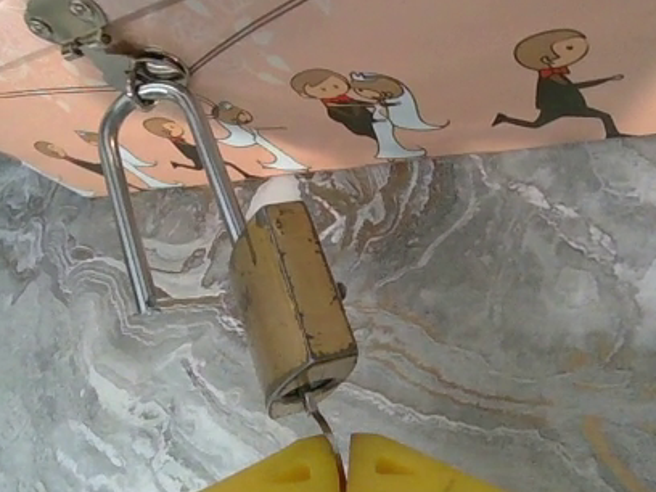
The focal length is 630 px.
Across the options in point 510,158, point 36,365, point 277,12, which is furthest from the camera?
point 36,365

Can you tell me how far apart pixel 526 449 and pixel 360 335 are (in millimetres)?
46

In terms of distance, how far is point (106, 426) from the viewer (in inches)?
7.37

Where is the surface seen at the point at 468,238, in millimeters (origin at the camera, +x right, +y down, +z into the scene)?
(32, -2, 140)

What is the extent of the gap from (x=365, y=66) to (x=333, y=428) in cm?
7.9

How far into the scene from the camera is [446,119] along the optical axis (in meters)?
0.135

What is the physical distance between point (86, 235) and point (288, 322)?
0.169 meters

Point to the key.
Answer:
[325,423]

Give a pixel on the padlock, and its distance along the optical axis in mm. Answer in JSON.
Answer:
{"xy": [288, 307], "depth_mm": 94}

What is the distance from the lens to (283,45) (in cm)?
12.2

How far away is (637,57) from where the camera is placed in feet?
0.339

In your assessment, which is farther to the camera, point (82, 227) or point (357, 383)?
point (82, 227)

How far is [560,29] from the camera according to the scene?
10.1cm

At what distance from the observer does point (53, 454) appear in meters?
0.197

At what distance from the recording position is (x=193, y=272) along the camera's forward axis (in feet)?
0.632

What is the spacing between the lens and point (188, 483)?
160 mm

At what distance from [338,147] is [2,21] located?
0.081 metres

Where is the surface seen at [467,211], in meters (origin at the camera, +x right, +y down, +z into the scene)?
(0.032, -0.008, 0.143)

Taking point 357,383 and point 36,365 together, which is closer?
point 357,383
